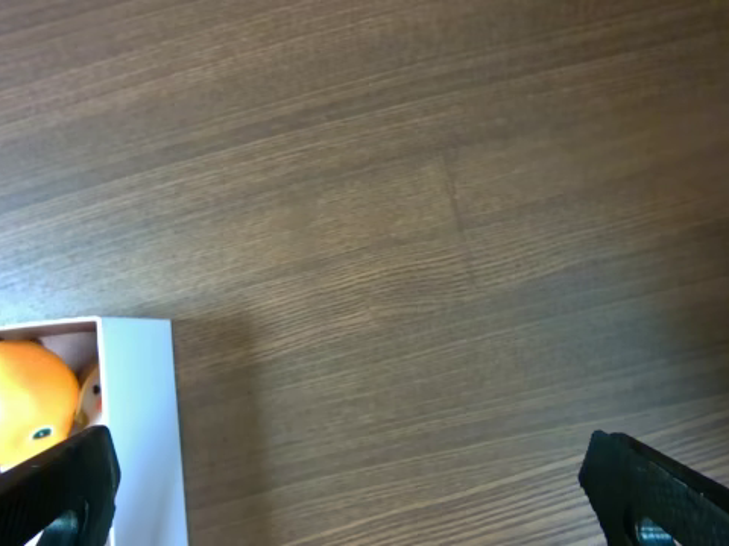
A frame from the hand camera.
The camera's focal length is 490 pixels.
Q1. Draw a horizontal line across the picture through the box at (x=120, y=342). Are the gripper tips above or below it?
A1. below

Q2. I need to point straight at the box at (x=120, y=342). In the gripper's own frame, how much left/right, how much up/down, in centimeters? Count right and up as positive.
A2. (-13.1, -7.2)

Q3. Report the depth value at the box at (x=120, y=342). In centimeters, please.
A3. 26.2

